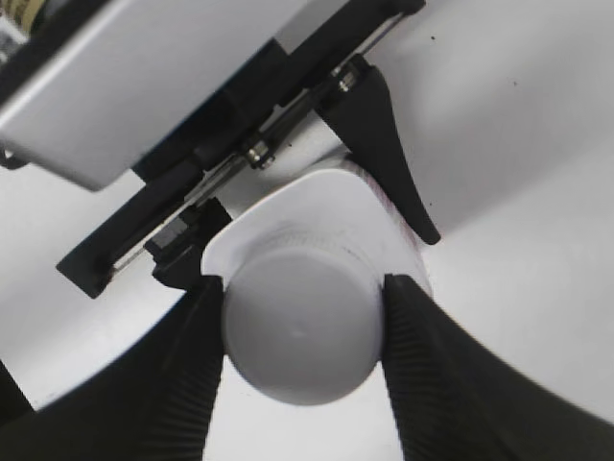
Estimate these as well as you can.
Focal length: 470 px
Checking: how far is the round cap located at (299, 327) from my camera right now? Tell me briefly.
10.3 cm, roughly.

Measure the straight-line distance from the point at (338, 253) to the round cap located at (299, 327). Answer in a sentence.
It comes to 1.8 cm.

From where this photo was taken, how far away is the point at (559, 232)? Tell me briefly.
Around 20.7 cm.

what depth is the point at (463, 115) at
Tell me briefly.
About 20.4 cm.

